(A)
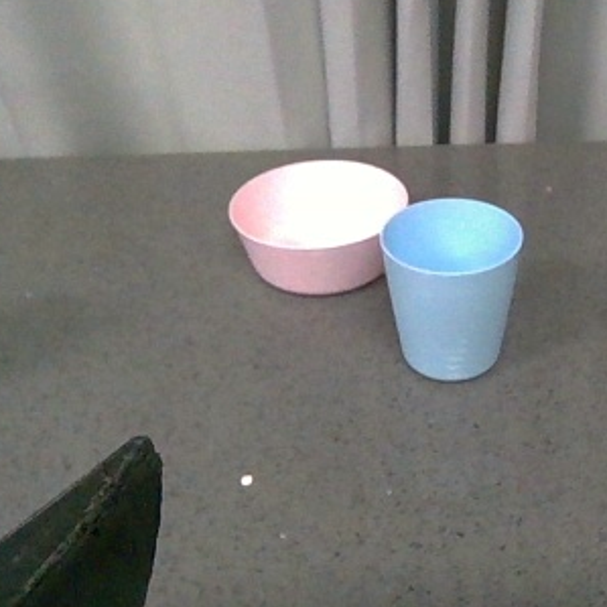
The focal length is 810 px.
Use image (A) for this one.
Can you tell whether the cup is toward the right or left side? Right.
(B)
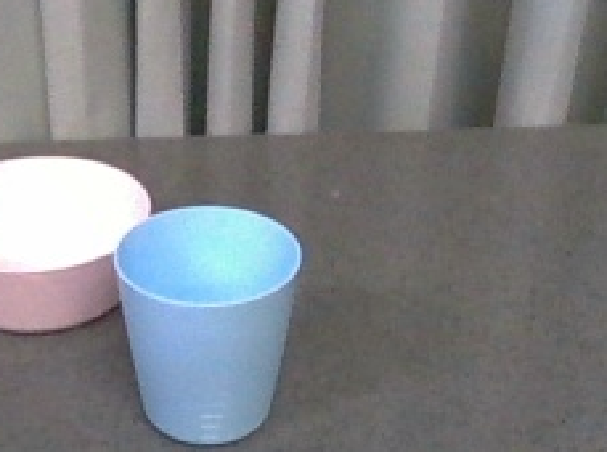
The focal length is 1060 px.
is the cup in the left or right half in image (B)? Left.
